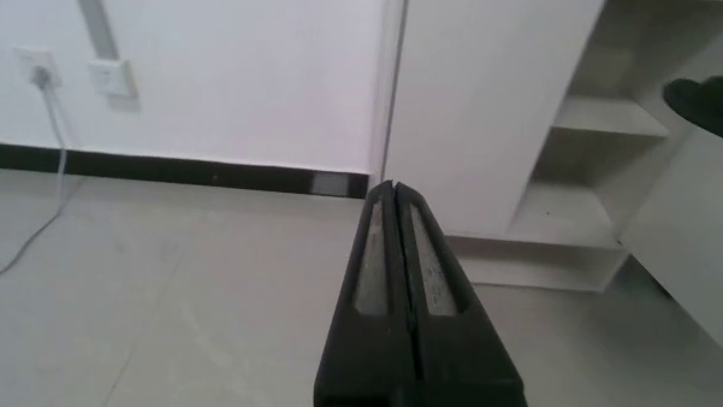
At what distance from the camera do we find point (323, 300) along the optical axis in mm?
666

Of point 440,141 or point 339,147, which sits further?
point 339,147

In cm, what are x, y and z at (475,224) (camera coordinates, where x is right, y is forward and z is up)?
(18.5, 63.5, -3.4)

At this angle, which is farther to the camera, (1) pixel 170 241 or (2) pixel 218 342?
(1) pixel 170 241

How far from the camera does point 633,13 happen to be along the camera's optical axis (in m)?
0.62

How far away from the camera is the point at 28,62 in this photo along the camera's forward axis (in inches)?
27.86

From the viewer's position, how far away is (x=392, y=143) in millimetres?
541

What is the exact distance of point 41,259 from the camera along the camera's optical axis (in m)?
0.67

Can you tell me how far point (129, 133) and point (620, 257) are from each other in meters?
0.97

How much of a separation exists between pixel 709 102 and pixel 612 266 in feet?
1.67

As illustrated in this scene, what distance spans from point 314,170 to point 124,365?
48.1 cm

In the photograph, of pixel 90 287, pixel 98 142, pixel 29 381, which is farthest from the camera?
pixel 98 142

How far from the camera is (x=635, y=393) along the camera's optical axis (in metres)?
0.59

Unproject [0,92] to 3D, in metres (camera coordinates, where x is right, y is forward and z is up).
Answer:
(-0.692, 0.741, 0.213)

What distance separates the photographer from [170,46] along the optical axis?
694 millimetres

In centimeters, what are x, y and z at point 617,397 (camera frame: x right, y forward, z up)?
(39.3, 58.3, -29.8)

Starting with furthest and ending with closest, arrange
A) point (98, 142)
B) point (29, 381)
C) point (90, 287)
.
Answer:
point (98, 142)
point (90, 287)
point (29, 381)

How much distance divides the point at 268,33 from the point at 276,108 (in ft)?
0.45

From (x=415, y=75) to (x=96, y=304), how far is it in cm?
60.0

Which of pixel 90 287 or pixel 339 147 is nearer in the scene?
pixel 90 287

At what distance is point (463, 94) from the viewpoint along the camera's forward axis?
19.67 inches

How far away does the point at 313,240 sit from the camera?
2.520 ft

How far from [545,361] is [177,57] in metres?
0.82
